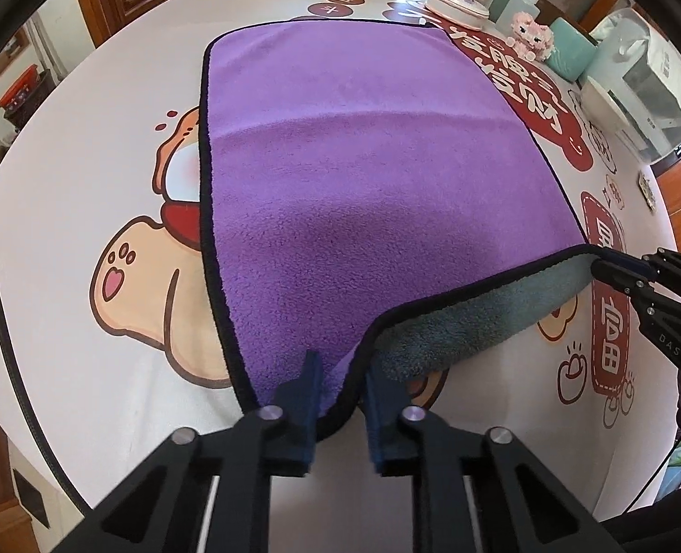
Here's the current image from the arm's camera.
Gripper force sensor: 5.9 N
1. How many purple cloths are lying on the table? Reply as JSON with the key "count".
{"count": 1}
2. Is the spot at pixel (338,348) nearer the camera than the spot at pixel (296,418) is?
no
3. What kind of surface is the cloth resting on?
A white table with cartoon prints
4. Is the separation between the spot at pixel (397,68) and the camera under 0.1 m?
no
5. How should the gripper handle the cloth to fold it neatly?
Pinch it firmly by the edge, lift it gently and bring it over slowly so that it doesn't bunch up.
6. Need the farther of the spot at pixel (533,418) and the spot at pixel (283,98) from the camera. Tell me briefly.
It's the spot at pixel (283,98).
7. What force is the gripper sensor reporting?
5.9 N
8. How far away from the viewer does the purple towel @ (362,157) sit, in m? Tell me briefly.
Close to 0.165 m.
